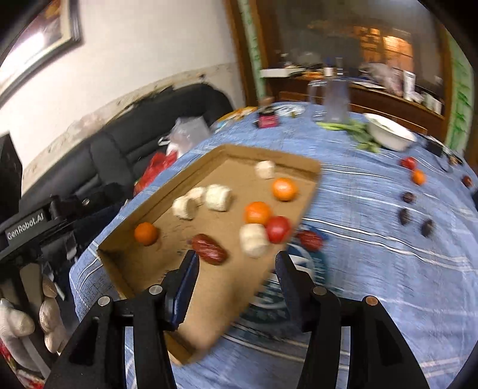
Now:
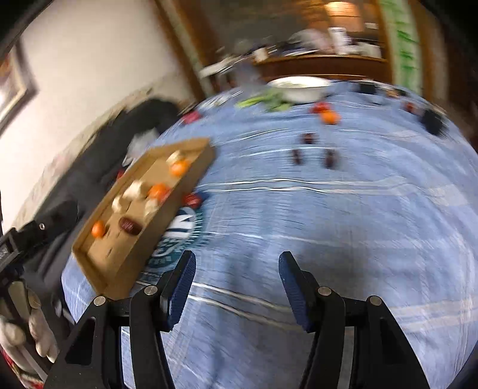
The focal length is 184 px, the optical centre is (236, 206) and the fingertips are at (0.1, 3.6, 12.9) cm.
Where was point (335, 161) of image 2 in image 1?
[430, 230]
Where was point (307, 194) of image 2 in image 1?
[414, 260]
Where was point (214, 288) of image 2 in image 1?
[347, 353]
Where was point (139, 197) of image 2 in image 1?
[217, 208]
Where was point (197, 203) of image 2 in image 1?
[316, 245]
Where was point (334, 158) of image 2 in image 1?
[430, 227]
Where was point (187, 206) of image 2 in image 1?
[298, 244]
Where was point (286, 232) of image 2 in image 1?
[405, 298]
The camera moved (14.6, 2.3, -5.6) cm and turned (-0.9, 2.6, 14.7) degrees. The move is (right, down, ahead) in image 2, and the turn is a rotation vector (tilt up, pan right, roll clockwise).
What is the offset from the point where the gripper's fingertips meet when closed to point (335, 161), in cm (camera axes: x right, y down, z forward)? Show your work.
Match in image 1: (430, 230)
Lens distortion: too large to triangulate
Depth: about 21.8 cm
Right of the camera: about 13.5 cm
Down from the camera: about -6.1 cm
Offset = (right, down, depth) - fingertips = (13.5, -6.1, 21.8) - (0.1, 3.6, 12.9) = (13.4, -9.7, 8.9) cm
Between the fingers? no
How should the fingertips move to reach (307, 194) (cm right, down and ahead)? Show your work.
Match in image 1: (414, 260)
Lens distortion: too large to triangulate
Depth: about 20.8 cm
Right of the camera: about 8.5 cm
Down from the camera: about -1.5 cm
Offset = (right, down, depth) - fingertips = (8.5, -1.5, 20.8) - (0.1, 3.6, 12.9) = (8.4, -5.1, 7.9) cm
Between the fingers? no
